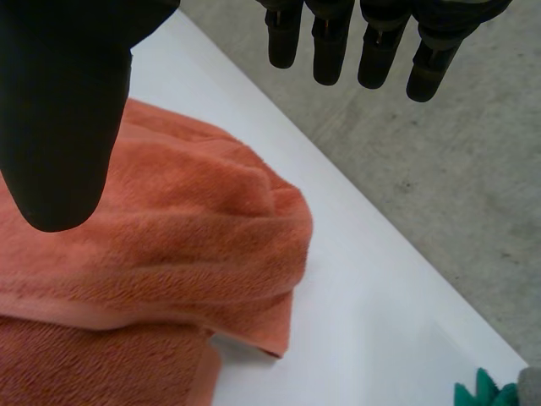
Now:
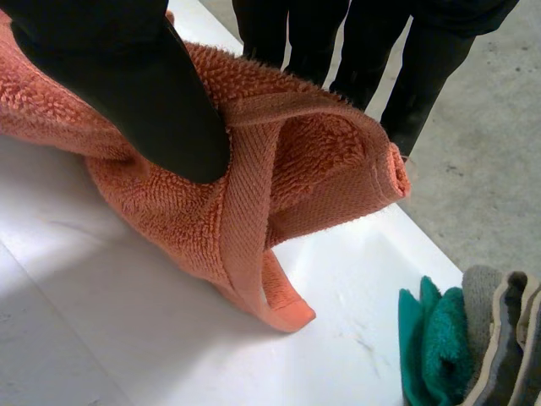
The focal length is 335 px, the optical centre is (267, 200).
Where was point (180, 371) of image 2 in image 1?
out of view
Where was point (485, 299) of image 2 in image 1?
out of view
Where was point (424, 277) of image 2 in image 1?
[480, 370]
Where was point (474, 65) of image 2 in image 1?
[522, 164]
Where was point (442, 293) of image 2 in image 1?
[499, 388]
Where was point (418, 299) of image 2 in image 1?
[473, 393]
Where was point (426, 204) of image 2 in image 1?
[481, 287]
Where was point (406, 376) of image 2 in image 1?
out of view
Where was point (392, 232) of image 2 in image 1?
[446, 318]
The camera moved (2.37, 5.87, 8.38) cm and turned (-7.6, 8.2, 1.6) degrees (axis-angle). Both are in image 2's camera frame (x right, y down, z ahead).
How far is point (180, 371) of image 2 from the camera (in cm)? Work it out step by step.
Same point in image 1: out of view, so can't triangulate
Depth: about 16.1 cm
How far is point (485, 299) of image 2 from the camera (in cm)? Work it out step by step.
Same point in image 1: out of view, so can't triangulate
Depth: about 28.6 cm
